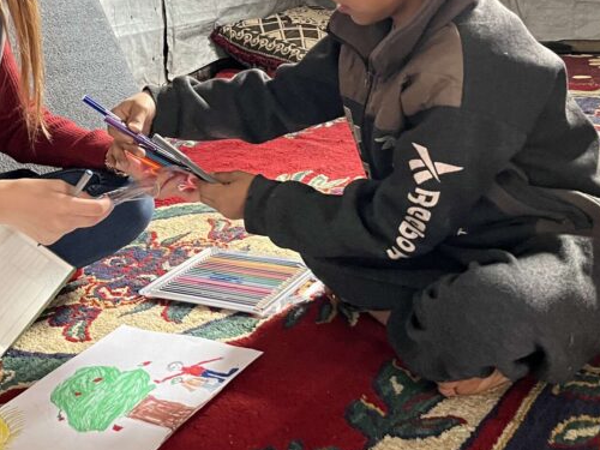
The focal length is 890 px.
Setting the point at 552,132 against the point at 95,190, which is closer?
the point at 552,132

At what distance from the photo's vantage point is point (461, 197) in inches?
41.0

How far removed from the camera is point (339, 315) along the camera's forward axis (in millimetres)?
1293

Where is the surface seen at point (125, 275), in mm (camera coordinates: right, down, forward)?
(-290, 83, 1460)

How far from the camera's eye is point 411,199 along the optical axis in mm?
1043

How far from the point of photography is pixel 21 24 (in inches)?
47.2

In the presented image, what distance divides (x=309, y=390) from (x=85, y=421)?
270 millimetres

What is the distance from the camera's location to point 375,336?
124 cm

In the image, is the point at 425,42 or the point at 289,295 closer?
the point at 425,42

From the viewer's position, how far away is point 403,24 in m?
1.06

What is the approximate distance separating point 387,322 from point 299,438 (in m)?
0.26

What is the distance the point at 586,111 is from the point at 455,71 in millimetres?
1473

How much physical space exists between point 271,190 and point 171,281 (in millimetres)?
357

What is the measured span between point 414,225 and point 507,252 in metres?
0.13

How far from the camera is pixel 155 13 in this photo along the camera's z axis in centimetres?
271

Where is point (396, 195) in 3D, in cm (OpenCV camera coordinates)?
(11, -4, 105)

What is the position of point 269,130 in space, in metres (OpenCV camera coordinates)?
(-0.05, -0.15, 1.35)

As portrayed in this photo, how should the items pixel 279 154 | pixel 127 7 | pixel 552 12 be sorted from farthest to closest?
pixel 552 12 → pixel 127 7 → pixel 279 154

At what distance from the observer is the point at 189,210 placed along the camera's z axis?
1.74 metres

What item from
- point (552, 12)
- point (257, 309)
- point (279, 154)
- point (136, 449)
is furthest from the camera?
point (552, 12)

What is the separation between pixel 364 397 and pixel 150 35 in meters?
1.86

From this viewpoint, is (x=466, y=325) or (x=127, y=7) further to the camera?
(x=127, y=7)

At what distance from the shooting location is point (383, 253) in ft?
3.56
